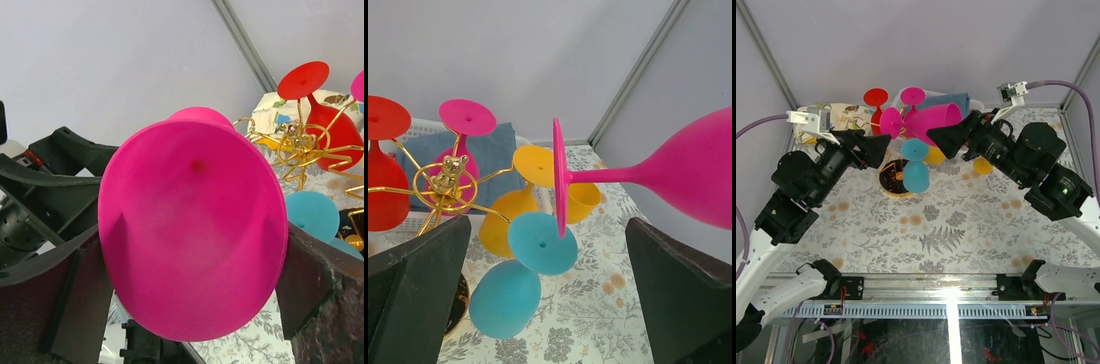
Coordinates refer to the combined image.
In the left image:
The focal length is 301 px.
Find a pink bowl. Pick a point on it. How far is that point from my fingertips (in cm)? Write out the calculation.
Where the fingertips would meet: pixel (195, 221), depth ~ 14.9 cm
Pink bowl: pixel (194, 234), depth ~ 14.6 cm
Forward = object depth - fingertip depth = 14.6 - 14.9 = -0.3 cm
Right of the fingertips ~ 0.0 cm
Down from the fingertips ~ 0.6 cm
Total distance = sqrt(forward**2 + right**2 + down**2) = sqrt((-0.3)**2 + 0.0**2 + 0.6**2) = 0.7 cm
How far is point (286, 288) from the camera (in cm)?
10.1
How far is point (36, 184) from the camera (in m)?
0.213
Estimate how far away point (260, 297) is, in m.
0.113
